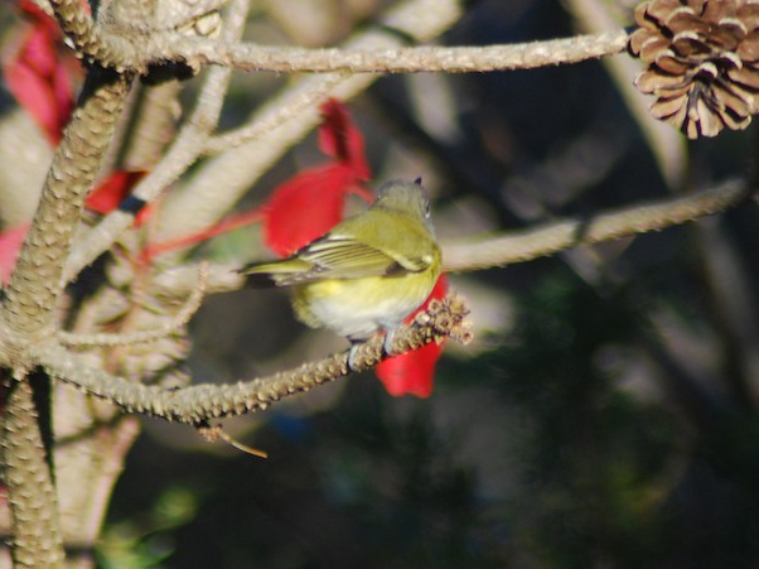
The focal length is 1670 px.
* **straight-line distance the point at <699, 81> to the curved branch located at <391, 57>:** 13 centimetres
* **viewer distance to the point at <699, 81>:** 67 centimetres
* **the small pine cone located at <709, 51> camera distance:** 65 centimetres
* **depth order the tree branch located at <257, 387> vs the point at <122, 302> - farther:** The point at <122, 302>
